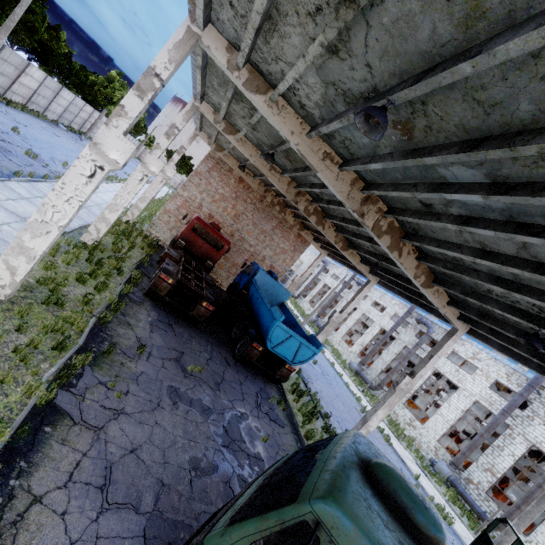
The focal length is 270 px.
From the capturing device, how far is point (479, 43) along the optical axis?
2879 millimetres

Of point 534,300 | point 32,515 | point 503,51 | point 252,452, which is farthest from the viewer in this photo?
point 252,452

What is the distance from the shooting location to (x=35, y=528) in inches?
151

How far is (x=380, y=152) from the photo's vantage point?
6.09m

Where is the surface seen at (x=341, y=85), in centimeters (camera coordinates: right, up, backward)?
(126, 340, -496)

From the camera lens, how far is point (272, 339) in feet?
39.6

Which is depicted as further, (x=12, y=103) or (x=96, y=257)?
(x=12, y=103)

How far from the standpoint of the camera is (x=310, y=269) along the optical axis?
23.0 metres

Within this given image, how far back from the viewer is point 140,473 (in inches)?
216

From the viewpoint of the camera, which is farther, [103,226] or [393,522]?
[103,226]

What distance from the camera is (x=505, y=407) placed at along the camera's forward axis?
21.7 metres

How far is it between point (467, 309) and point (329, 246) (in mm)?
10686

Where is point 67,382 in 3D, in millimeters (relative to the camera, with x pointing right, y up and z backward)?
(-4498, -2422, -5984)

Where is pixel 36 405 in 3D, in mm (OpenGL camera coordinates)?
(-4468, -2520, -5152)

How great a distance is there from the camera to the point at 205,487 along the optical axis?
623 cm

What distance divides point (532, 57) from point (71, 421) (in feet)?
28.6

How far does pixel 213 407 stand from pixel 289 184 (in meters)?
10.3

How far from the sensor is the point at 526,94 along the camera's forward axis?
3.04 meters

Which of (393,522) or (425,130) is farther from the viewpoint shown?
(425,130)

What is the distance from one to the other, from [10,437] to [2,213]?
27.8ft

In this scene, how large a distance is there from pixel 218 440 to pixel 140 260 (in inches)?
399

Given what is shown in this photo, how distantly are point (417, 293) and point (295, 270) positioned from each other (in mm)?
53040

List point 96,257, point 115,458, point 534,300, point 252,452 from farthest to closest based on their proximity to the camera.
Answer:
point 96,257 > point 252,452 > point 534,300 > point 115,458
